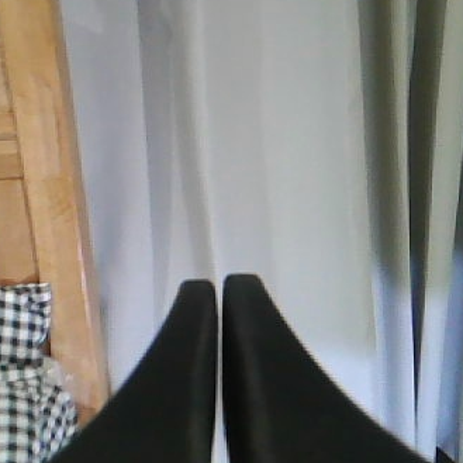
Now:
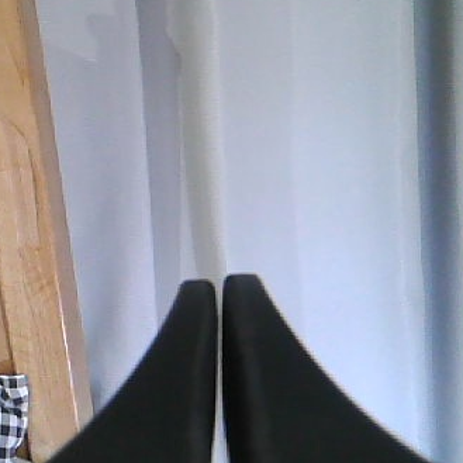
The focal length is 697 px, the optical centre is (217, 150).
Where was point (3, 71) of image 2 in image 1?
[34, 36]
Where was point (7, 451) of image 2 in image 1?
[34, 343]
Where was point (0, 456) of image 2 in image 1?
[28, 346]
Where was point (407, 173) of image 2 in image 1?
[354, 124]
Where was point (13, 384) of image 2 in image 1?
[38, 291]
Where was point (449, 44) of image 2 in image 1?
[389, 21]
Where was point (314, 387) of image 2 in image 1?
on the gripper
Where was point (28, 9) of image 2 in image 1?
out of view
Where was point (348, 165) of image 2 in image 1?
[307, 117]
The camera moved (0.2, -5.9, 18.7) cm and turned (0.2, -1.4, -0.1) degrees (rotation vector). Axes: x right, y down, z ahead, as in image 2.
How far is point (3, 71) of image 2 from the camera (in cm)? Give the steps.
In image 1: (34, 36)
Lens distortion: small
With the camera's turn undone = (34, 36) rotated by (-0.2, 1.4, 0.1) degrees = (52, 39)
Shift in x = 52 - 3 = 49 px
Pixels from centre = 52 - 217 = -165 px
Depth = (focal length * move right - pixels from centre * move ahead) / shift = (697 * 0.2 - (-165) * 18.7) / 49 = (139.4 - (-3085.5)) / 49 = 3224.9 / 49 = 65.8 cm
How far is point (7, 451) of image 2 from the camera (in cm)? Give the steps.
In image 1: (34, 343)
Lens distortion: small
With the camera's turn undone = (34, 343) rotated by (-0.2, 1.4, 0.1) degrees = (52, 344)
Shift in y = 344 - 451 = -107 px
Pixels from centre = 344 - 150 = 194 px
Depth = (focal length * move down - pixels from centre * move ahead) / shift = (697 * (-5.9) - 194 * 18.7) / (-107) = (-4112.3 - 3627.8) / (-107) = -7740.1 / (-107) = 72.3 cm
